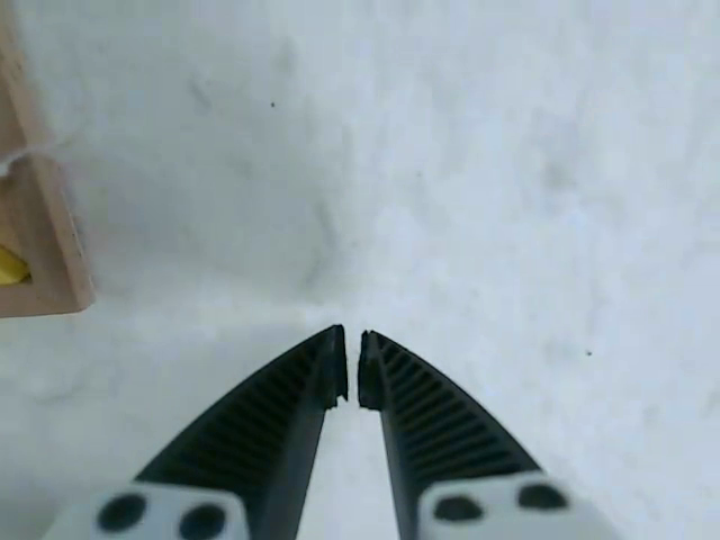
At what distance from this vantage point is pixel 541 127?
0.123 meters

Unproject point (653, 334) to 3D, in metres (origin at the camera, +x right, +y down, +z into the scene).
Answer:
(0.084, 0.020, 0.143)

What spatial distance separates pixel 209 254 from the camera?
139 mm

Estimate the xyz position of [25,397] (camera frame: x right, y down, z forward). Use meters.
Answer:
(-0.102, 0.042, 0.159)

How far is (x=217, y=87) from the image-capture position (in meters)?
0.122

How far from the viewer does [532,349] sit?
0.480 feet

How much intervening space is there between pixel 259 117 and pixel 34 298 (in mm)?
81

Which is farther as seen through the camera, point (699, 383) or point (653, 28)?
point (699, 383)

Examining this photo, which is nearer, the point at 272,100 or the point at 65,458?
the point at 272,100

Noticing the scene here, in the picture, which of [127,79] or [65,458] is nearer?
[127,79]

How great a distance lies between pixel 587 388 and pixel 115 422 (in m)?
0.145

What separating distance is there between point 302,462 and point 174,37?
3.87 inches

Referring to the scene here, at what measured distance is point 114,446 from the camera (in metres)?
0.166

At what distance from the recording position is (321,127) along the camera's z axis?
12.4 cm

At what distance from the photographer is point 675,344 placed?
14.4 centimetres

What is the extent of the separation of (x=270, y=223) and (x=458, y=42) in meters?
0.063

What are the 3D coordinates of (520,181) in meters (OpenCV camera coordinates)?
(0.042, -0.020, 0.128)

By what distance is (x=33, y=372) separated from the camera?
6.13 inches

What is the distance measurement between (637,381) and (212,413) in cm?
12.2

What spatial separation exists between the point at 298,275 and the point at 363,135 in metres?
0.041

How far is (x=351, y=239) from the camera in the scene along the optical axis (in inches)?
5.32
